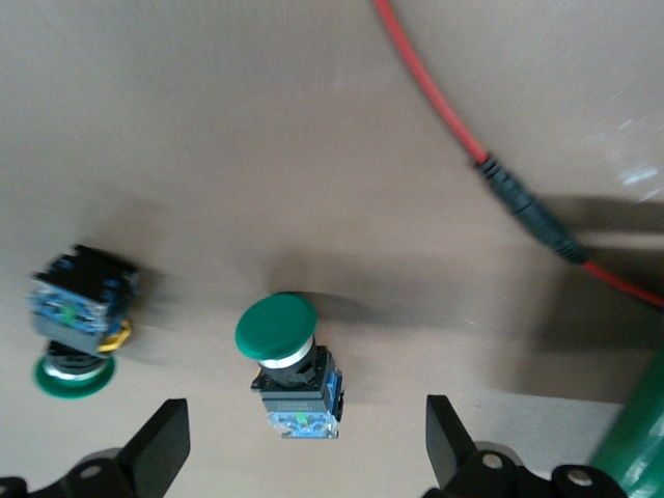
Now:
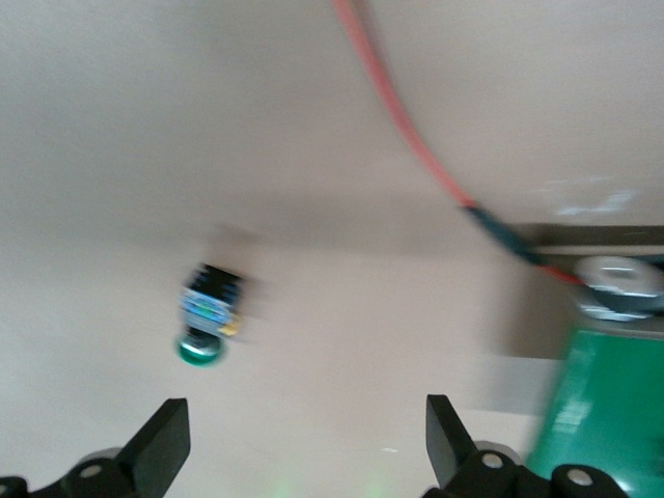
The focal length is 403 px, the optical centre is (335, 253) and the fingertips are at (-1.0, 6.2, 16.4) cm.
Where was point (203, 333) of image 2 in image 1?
[75, 351]
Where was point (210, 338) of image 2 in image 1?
[87, 358]
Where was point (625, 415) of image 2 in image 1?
out of view
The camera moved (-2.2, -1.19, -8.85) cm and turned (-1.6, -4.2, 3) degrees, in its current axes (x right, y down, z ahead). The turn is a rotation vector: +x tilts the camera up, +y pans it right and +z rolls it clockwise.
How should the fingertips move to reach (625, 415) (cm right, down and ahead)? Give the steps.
Same point in image 1: out of view, so can't triangulate
Estimated depth ≈ 21.7 cm
Right of the camera ≈ 15.8 cm
Down from the camera ≈ 8.8 cm
Offset = (right, down, depth) - fingertips = (15.8, 8.8, 21.7) - (-1.0, 6.2, 16.4) = (16.8, 2.6, 5.3) cm
Between the fingers? no
